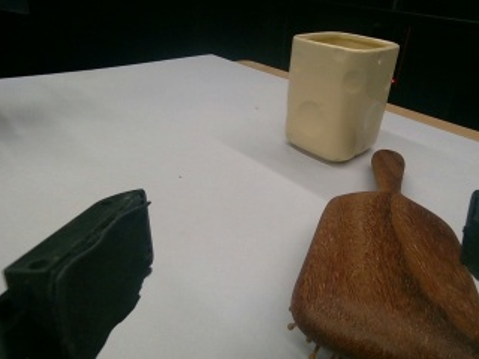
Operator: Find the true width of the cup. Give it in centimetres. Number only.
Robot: 9.3
